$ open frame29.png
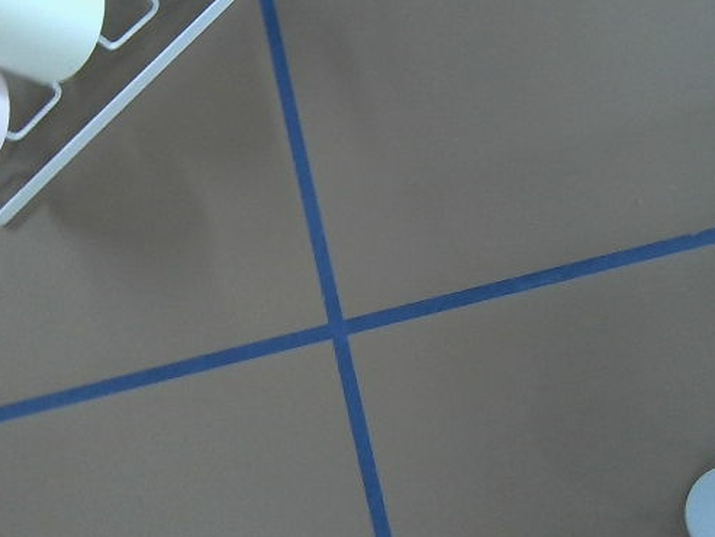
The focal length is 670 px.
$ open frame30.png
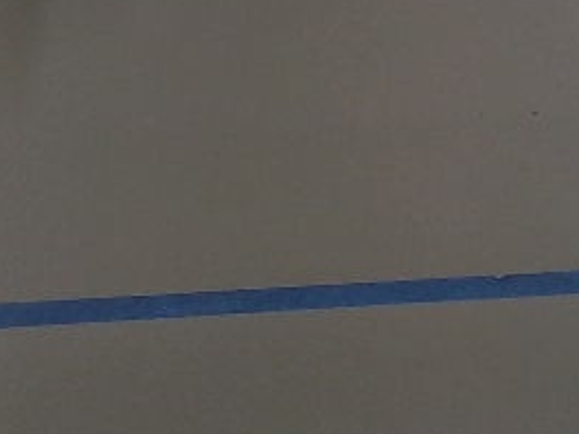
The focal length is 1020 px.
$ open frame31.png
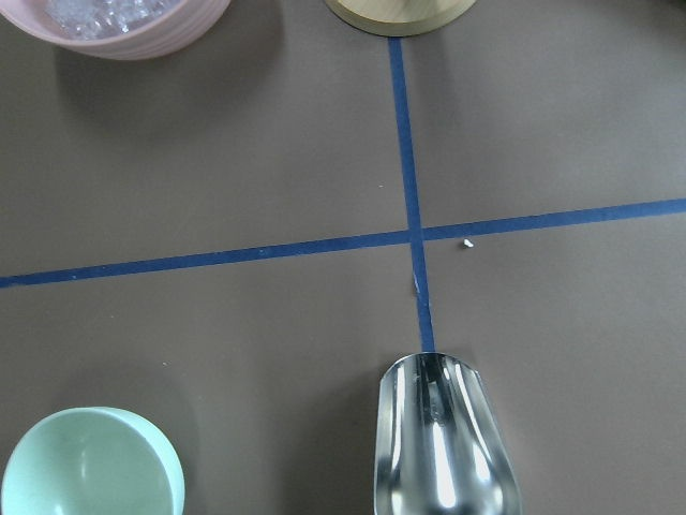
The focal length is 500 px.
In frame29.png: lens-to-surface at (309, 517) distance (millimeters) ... 424
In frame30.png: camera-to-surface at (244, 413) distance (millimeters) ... 333
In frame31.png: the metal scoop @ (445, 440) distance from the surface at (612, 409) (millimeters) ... 125
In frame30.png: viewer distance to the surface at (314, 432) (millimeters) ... 326
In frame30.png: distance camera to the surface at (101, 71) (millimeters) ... 438
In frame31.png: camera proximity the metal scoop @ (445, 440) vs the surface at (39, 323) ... metal scoop @ (445, 440)
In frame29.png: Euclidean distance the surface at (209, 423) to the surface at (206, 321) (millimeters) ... 64
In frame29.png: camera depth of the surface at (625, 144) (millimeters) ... 434
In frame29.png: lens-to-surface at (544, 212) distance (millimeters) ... 433
